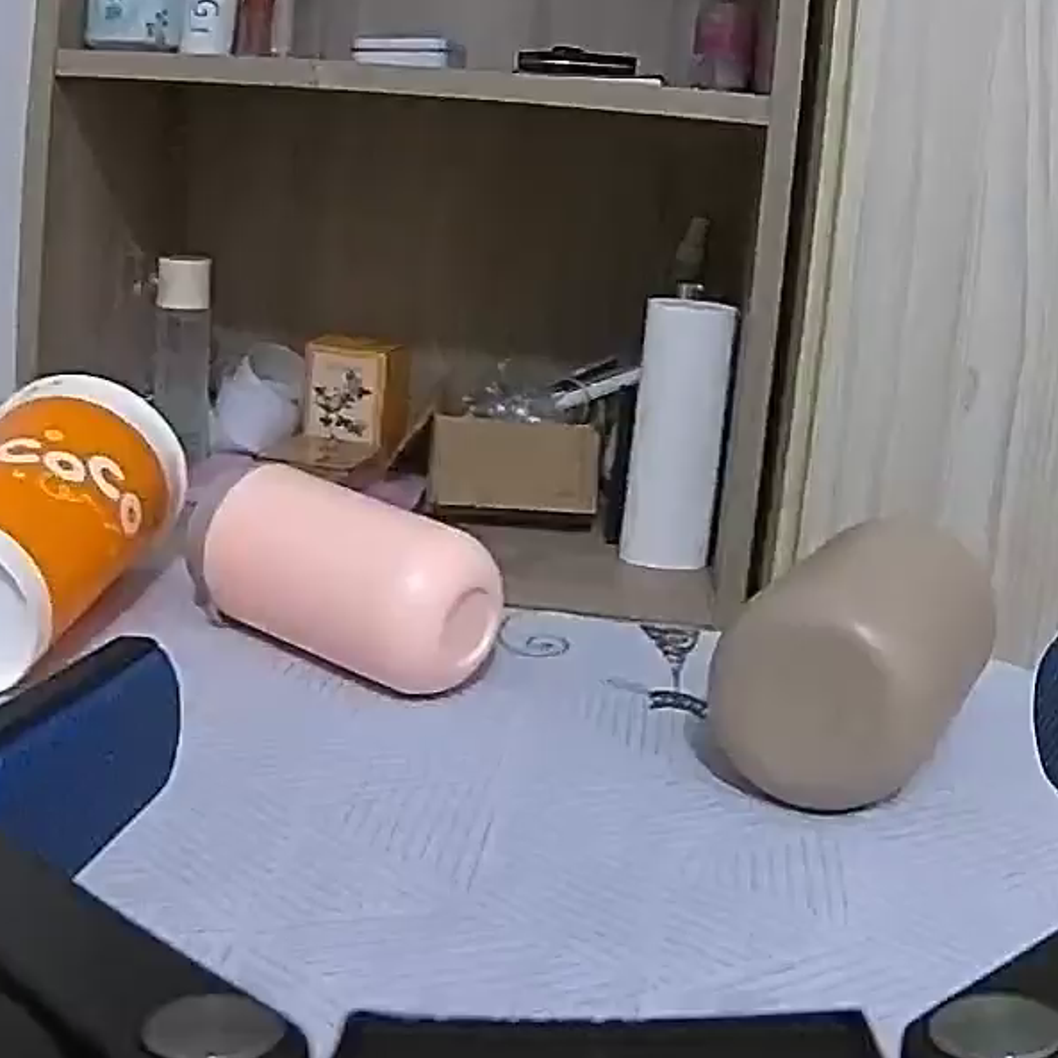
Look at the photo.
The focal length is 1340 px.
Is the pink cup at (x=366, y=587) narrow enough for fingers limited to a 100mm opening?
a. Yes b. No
a
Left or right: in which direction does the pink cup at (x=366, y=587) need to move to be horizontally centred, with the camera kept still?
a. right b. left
a
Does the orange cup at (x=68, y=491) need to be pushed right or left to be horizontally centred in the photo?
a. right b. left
a
